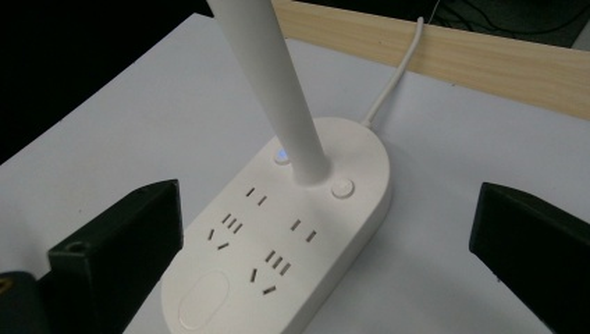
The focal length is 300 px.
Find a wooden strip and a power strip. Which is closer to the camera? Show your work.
Wooden strip: at (533, 73), depth ≈ 25.6 cm
Power strip: at (277, 237), depth ≈ 18.5 cm
Compare the depths: 18.5 < 25.6
Closer: power strip
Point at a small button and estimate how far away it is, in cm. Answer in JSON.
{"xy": [343, 187], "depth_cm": 18.9}
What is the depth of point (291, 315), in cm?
15.8
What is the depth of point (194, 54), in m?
0.401
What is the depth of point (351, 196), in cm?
18.6
